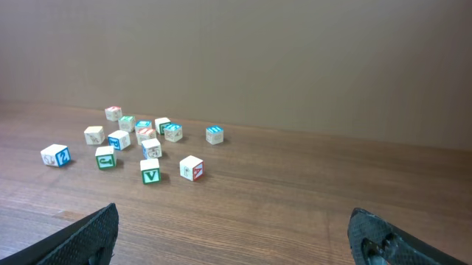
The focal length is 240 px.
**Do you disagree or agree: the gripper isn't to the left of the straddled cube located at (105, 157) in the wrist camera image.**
Agree.

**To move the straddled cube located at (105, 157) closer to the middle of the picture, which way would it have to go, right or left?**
Right.

